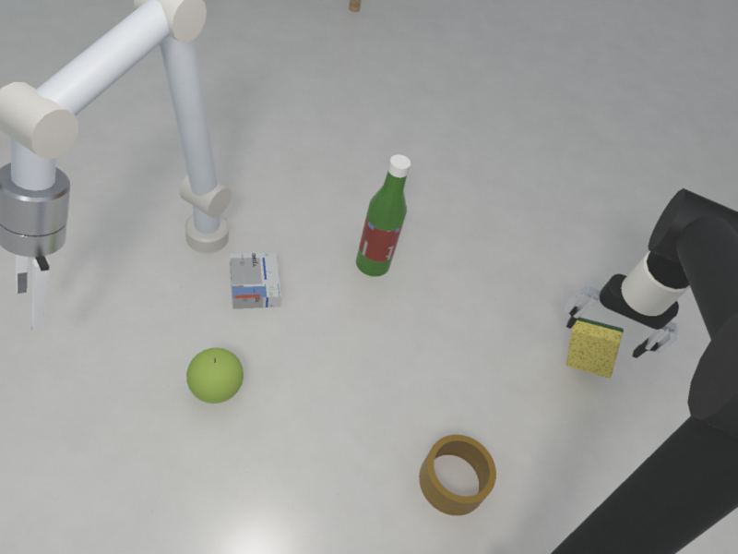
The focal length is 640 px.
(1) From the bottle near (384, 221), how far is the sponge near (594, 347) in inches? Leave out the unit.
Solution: 14.5
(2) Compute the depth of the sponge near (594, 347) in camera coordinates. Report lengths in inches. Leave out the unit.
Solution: 38.0
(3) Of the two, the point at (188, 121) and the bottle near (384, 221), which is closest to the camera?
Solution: point at (188, 121)
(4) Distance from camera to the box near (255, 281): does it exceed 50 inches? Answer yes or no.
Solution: No
